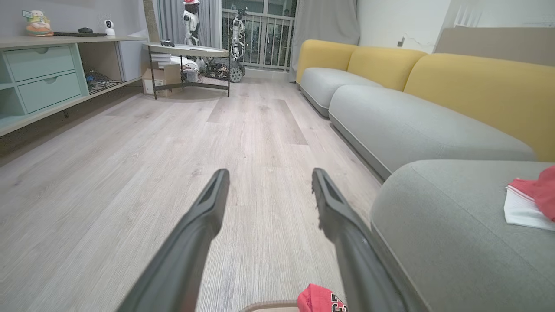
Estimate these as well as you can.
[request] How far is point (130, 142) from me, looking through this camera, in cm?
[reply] Roughly 120.0 cm from the viewpoint.
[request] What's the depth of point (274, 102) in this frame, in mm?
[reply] 2264 mm, roughly.
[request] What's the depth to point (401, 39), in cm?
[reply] I'd say 221.5 cm.
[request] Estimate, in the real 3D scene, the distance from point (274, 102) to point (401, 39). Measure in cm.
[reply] 152.1 cm
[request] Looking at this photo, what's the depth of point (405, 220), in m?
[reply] Point (405, 220) sits about 0.539 m away.
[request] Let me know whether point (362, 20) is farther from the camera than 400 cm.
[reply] no
